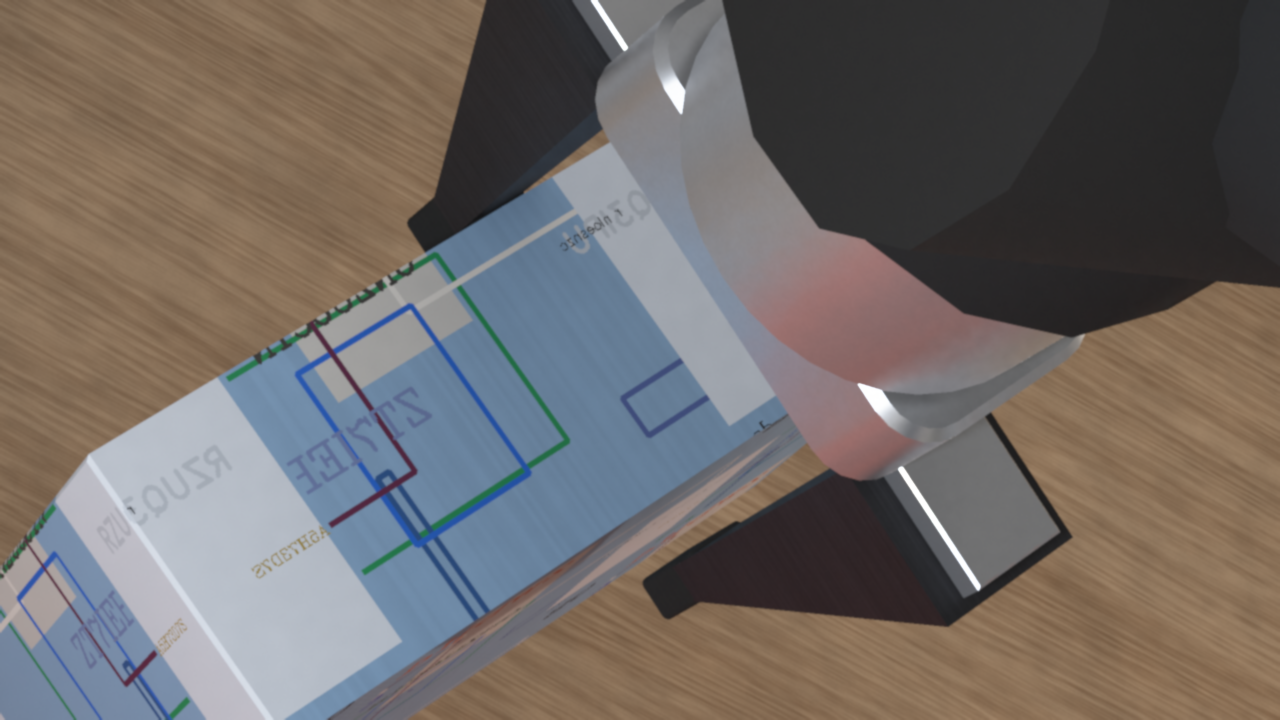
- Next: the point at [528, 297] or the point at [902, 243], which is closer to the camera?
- The point at [902, 243] is nearer the lens.
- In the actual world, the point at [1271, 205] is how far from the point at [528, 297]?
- Somewhere around 0.257 meters.
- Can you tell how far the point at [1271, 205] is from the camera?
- Roughly 0.527 meters.
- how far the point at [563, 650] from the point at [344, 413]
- Straight line: 1.518 meters.
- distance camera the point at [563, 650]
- Somewhere near 2.252 meters.
